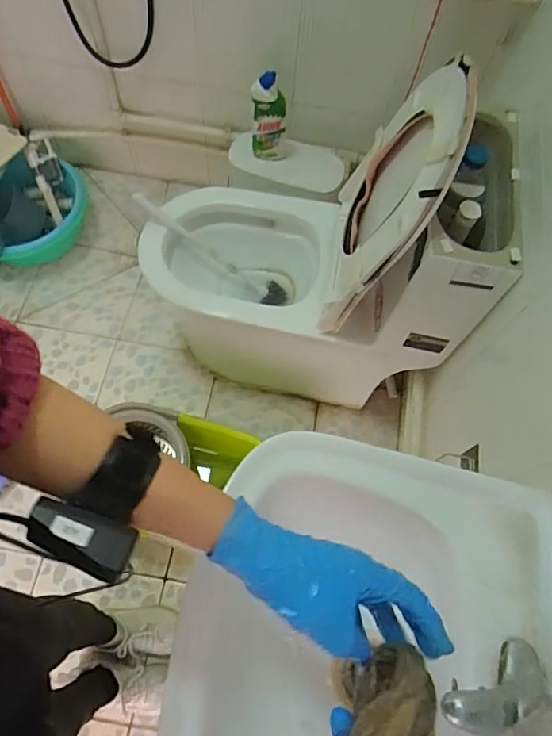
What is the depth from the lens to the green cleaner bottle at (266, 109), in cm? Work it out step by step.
Opposite edges: (268, 70), (269, 160)
True size parallel to the image plane ≈ 22.9 cm
Size in the image = sqrt((269 - 268)^2 + (160 - 70)^2) = 90 px
Focal length ≈ 510 px
Depth = focal length * true size / size in the image = 510 * 22.9 / 90 = 129.8 cm
